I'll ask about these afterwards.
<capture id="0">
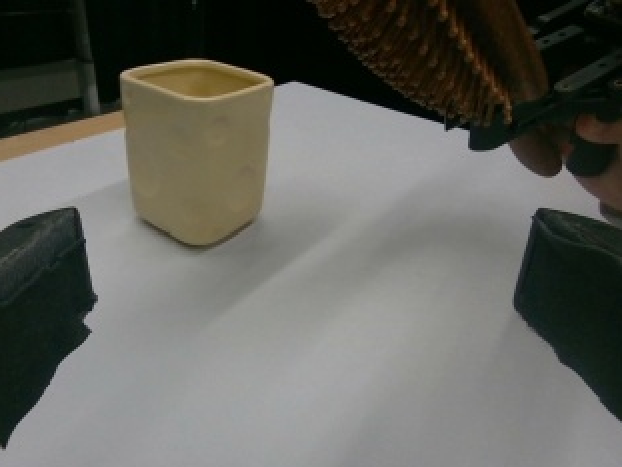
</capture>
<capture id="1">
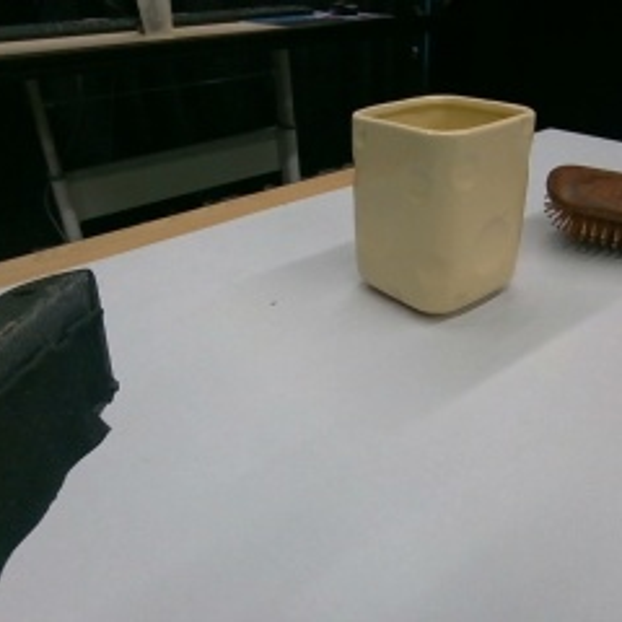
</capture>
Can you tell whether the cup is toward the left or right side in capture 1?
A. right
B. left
A
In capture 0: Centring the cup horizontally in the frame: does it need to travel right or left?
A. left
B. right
B
